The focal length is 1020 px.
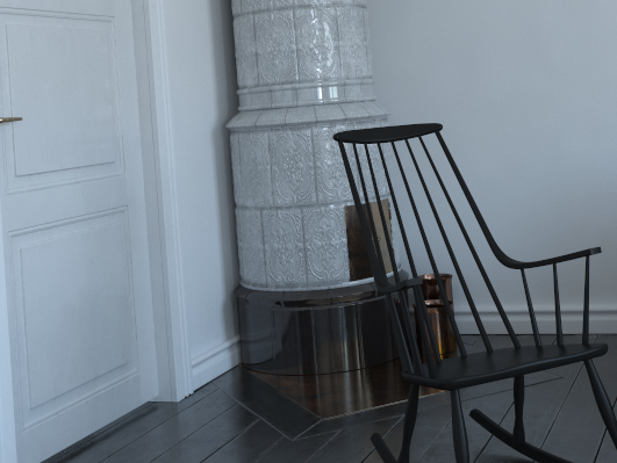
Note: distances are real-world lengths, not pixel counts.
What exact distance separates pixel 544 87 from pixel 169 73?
5.40 ft

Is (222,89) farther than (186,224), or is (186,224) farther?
(222,89)

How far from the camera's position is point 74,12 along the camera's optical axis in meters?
3.65

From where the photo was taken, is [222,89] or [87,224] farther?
[222,89]

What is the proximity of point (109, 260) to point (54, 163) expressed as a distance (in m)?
0.47

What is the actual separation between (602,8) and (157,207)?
81.3 inches

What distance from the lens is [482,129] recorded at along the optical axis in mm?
4591

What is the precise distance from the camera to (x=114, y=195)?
12.7 ft

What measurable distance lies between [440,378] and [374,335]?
1.73 meters

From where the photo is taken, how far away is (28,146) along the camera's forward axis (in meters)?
3.43

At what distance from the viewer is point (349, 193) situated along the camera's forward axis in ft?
14.0

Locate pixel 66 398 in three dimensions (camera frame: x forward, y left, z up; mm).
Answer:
(3643, 806, -546)

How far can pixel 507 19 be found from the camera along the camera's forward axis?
447 centimetres

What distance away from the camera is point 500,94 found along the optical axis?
14.9 ft

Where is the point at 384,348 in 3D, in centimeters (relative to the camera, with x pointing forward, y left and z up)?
(438, -32, -48)

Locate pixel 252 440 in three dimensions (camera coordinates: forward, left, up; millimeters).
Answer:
(3586, 180, -679)

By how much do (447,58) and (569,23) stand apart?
58 cm

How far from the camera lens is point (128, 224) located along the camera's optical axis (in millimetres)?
3969

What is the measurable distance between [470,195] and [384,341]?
4.29ft

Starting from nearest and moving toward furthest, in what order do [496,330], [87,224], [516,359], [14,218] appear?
[516,359]
[14,218]
[87,224]
[496,330]

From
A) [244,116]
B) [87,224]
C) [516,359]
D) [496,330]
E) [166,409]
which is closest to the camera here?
[516,359]

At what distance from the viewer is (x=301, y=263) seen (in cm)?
429

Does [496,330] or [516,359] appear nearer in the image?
[516,359]
